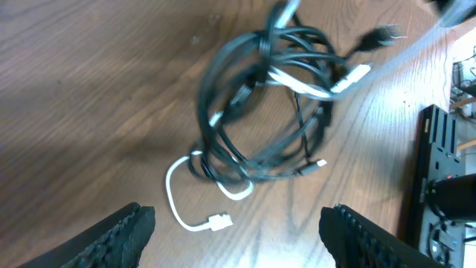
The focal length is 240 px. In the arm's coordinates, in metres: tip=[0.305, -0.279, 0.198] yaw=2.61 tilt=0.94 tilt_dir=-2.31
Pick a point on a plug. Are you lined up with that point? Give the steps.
Plug: pixel (220, 222)
Where the gripper would land if it went straight down: (188, 241)
Offset right in the picture ≈ 0.036 m
Offset up in the picture ≈ 0.021 m
Picture right, in the arm's axes = (cos(yaw), sin(yaw)) = (cos(2.61), sin(2.61)) = (-0.862, 0.507)
Picture up, in the arm's axes = (-sin(yaw), cos(yaw)) = (-0.507, -0.862)
Move = offset right * picture right + offset up * picture up = 0.036 * (-0.862, 0.507) + 0.021 * (-0.507, -0.862) = (-0.042, 0.000) m
New position = tip + move = (0.305, -0.279) + (-0.042, 0.000) = (0.263, -0.279) m
Length of the move = sqrt((-0.042)^2 + 0.000^2) = 0.042 m
Lined up (within 0.02 m)? 0.042 >= 0.02, so no
